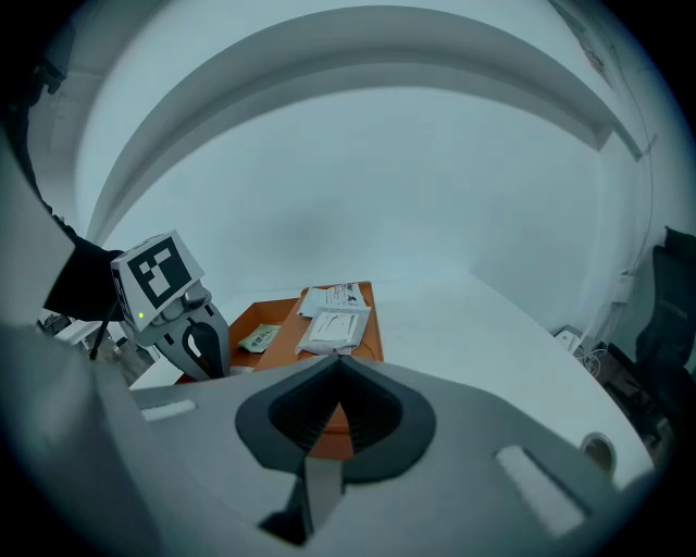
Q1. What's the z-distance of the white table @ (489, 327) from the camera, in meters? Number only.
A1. 0.236

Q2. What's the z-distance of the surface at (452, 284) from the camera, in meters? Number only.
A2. 0.407

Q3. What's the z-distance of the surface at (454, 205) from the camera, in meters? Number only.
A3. 0.395

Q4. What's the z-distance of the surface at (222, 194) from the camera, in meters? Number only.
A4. 0.442

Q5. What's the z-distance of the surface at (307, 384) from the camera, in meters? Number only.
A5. 0.066

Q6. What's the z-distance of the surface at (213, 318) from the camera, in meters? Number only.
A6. 0.182

